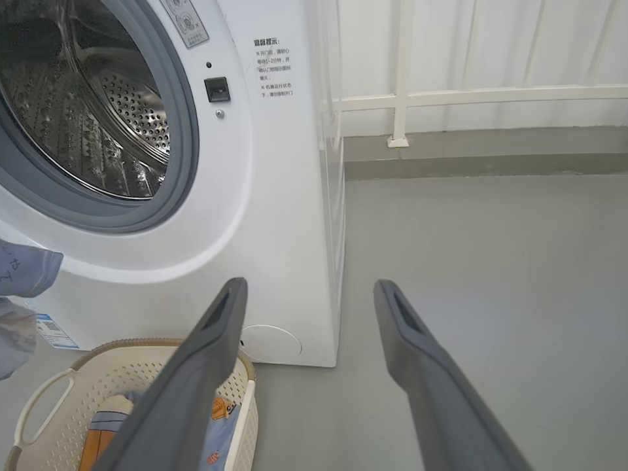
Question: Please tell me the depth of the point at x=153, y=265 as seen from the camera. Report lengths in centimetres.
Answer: 45.2 cm

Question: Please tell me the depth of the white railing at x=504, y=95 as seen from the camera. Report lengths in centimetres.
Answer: 101.2 cm

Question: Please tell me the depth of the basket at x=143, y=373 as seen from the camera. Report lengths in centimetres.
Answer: 49.0 cm

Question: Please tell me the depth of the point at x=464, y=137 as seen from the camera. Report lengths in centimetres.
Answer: 115.4 cm

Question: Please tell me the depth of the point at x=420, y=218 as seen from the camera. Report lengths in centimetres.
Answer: 89.2 cm

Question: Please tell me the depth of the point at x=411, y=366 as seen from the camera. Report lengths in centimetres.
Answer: 7.5 cm

